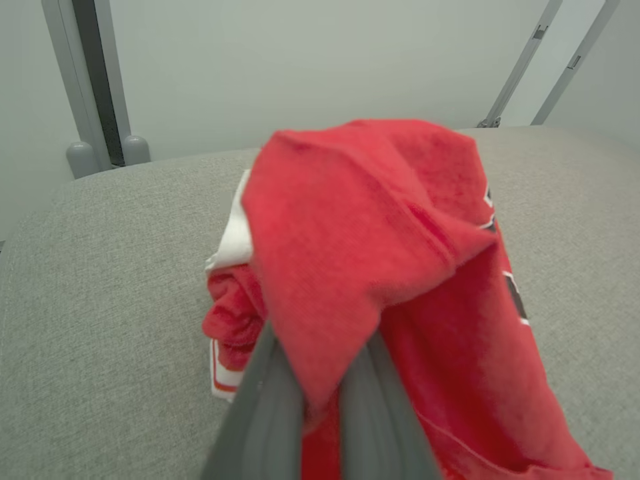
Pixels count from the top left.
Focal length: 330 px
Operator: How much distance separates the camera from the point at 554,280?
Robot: 261 mm
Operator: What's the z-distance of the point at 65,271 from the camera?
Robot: 214 mm
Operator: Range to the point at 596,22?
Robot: 759 mm
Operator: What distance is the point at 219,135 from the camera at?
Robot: 618 mm
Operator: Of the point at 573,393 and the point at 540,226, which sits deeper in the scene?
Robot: The point at 540,226
